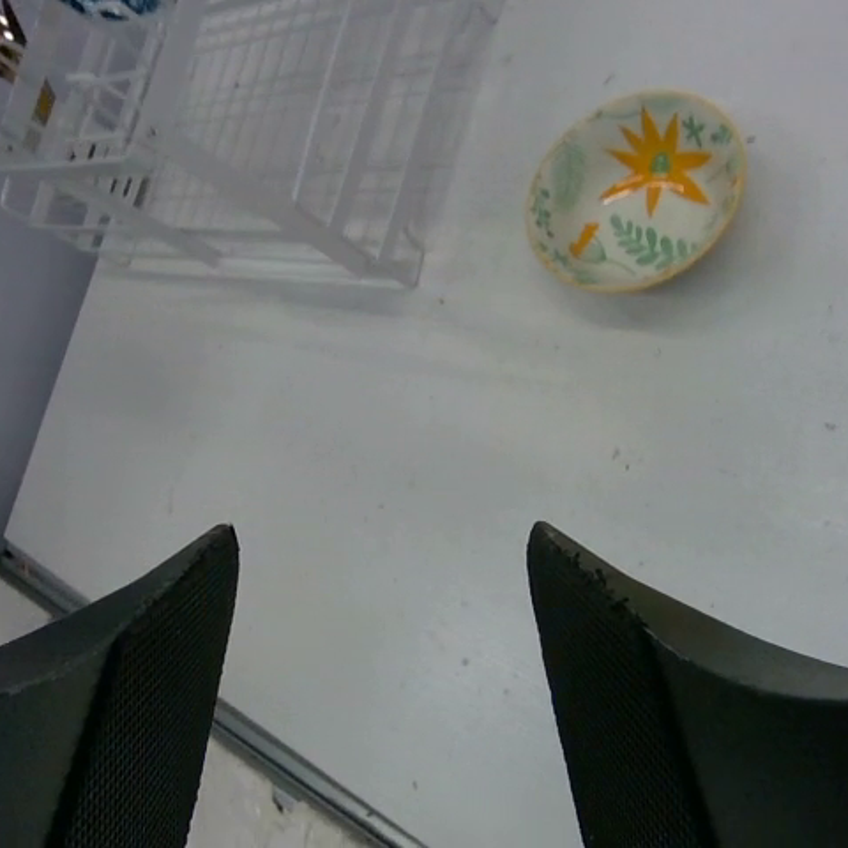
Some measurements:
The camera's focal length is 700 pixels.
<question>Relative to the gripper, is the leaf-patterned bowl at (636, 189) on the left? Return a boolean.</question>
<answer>false</answer>
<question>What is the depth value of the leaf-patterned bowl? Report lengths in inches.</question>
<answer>16.8 in</answer>
